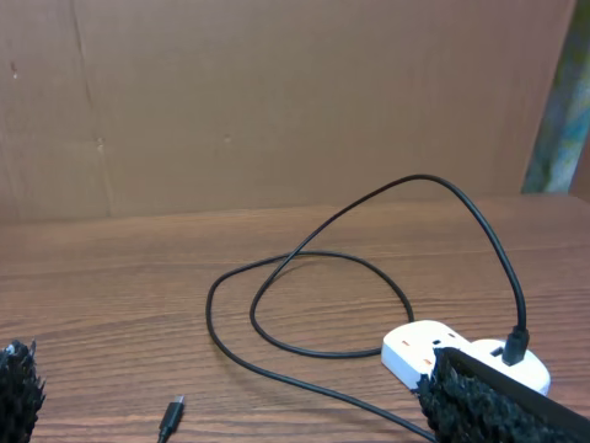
For alignment with the white adapter at <411, 342>, is a left correction of the hand required?
No.
How far should I advance the hand so its fingertips are level with the white adapter at <411, 342> in centimetres? Say it as you would aloud.
Eighteen centimetres.
i need the depth for the black plug at <518, 339>
Use centimetres. Say it as you would aloud.
Twenty-five centimetres.
